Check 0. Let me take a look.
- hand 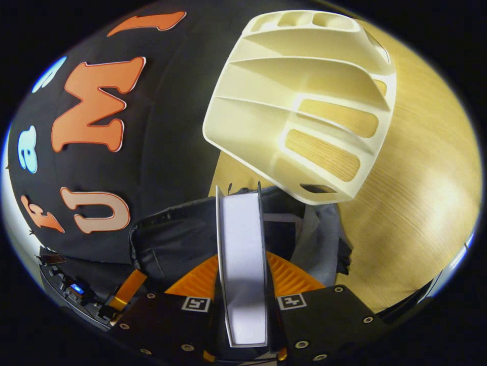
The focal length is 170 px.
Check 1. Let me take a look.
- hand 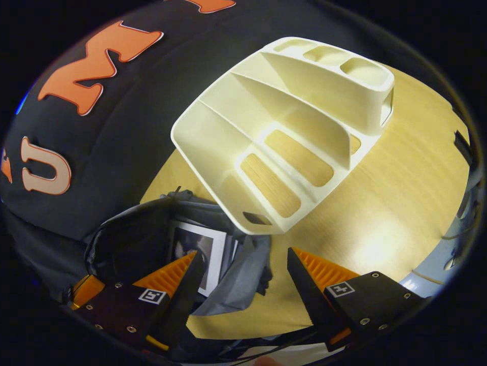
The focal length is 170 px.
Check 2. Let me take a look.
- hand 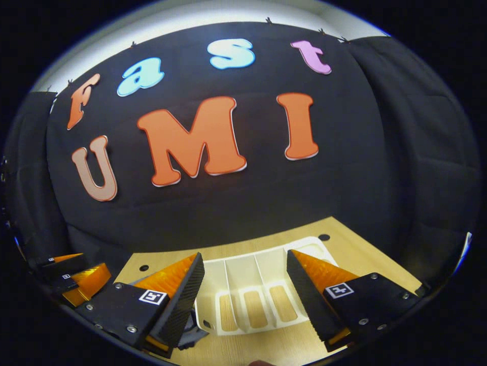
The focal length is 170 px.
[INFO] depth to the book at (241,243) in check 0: 0.113 m
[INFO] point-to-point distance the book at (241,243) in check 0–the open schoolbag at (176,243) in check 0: 0.193 m
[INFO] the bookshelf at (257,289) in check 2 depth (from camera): 0.399 m
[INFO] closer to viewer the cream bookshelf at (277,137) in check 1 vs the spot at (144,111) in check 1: the cream bookshelf at (277,137) in check 1
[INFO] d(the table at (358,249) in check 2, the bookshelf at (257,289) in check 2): 0.425 m
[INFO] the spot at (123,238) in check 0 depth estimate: 0.655 m
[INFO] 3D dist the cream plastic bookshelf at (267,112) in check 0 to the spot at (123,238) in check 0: 0.935 m
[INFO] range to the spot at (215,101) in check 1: 0.249 m
